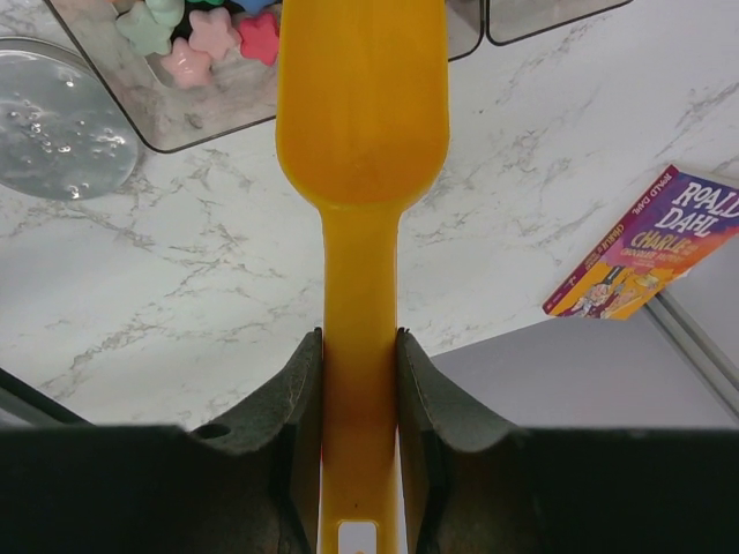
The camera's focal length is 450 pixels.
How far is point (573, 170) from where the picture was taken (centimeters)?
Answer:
Estimated at 36.6 cm.
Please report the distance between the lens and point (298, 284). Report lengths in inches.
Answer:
Depth: 15.0 in.
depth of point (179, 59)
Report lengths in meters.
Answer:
Point (179, 59) sits about 0.213 m away.
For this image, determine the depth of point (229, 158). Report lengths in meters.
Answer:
Close to 0.278 m.
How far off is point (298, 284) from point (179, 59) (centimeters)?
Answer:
Close to 20.3 cm.
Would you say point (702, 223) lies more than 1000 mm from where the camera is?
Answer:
No
